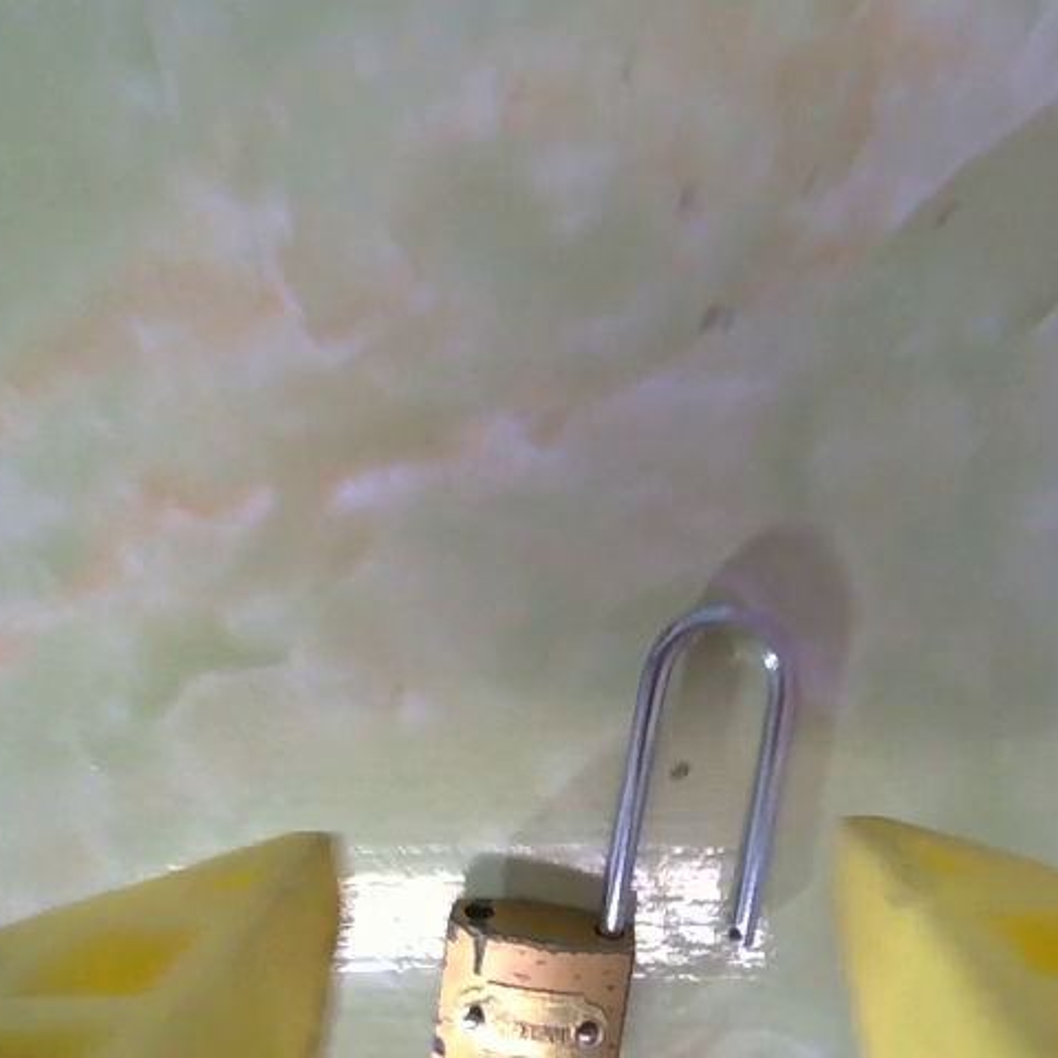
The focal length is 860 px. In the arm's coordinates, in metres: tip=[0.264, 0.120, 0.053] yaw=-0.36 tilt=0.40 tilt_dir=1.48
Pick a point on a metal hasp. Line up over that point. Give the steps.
Metal hasp: pixel (754, 858)
Going straight down, the gripper lands at: (619, 740)
Offset right in the image ≈ 0.021 m
Offset up in the image ≈ -0.020 m
Image right, in the arm's axes = (cos(yaw), sin(yaw)) = (cos(-0.36), sin(-0.36)) = (0.936, -0.352)
Image up, in the arm's axes = (-sin(yaw), cos(yaw)) = (0.352, 0.936)
Move = offset right × image right + offset up × image up = 0.021 × (0.936, -0.352) + (-0.020) × (0.352, 0.936) = (0.013, -0.026) m
Target = tip + move = (0.264, 0.120) + (0.013, -0.026) = (0.277, 0.094) m
Length of the move = √(0.013² + (-0.026)²) = 0.029 m
Lined up already (within 0.02 m)? 0.029 ≥ 0.02, so no
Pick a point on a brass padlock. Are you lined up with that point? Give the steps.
Brass padlock: pixel (534, 986)
Going straight down, the gripper lands at: (619, 740)
Offset right in the image ≈ -0.013 m
Offset up in the image ≈ -0.036 m
Image right, in the arm's axes = (cos(yaw), sin(yaw)) = (cos(-0.36), sin(-0.36)) = (0.936, -0.352)
Image up, in the arm's axes = (-sin(yaw), cos(yaw)) = (0.352, 0.936)
Move = offset right × image right + offset up × image up = -0.013 × (0.936, -0.352) + (-0.036) × (0.352, 0.936) = (-0.025, -0.029) m
Target = tip + move = (0.264, 0.120) + (-0.025, -0.029) = (0.239, 0.091) m
Length of the move = √((-0.025)² + (-0.029)²) = 0.038 m
Lined up (within 0.02 m)? 0.038 ≥ 0.02, so no
